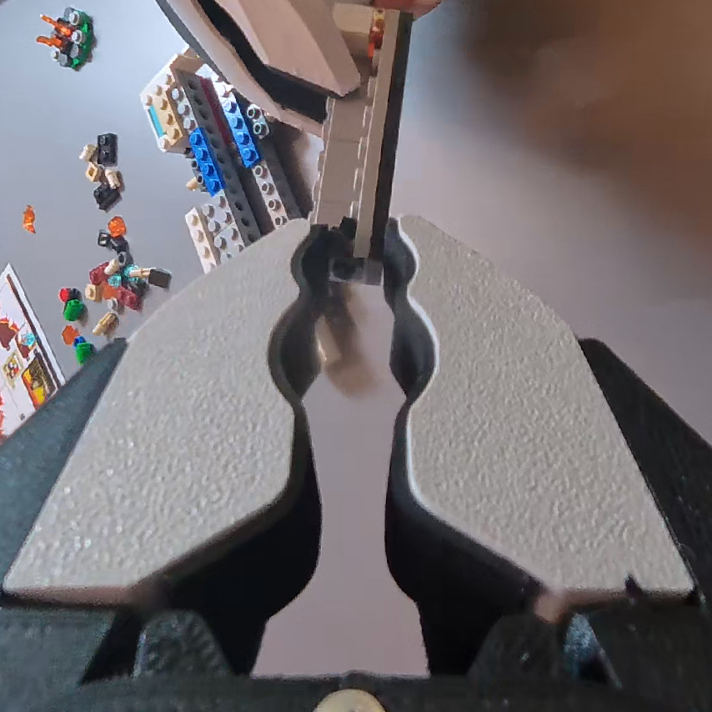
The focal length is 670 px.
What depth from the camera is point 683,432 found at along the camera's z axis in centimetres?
8.3

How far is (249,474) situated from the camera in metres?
0.077

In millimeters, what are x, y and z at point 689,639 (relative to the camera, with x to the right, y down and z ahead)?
(30, 25, 64)

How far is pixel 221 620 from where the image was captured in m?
0.074

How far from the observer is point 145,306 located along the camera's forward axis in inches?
13.72

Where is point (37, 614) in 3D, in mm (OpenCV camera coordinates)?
(-29, 23, 65)

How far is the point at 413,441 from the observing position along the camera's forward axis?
0.266 ft

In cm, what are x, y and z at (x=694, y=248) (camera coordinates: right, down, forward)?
(10.0, -3.3, 19.5)

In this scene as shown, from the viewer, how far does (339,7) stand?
154 millimetres

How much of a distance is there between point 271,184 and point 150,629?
9.06 inches

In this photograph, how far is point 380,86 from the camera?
0.147 m

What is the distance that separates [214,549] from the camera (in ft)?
0.229

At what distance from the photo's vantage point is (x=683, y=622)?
6.5cm
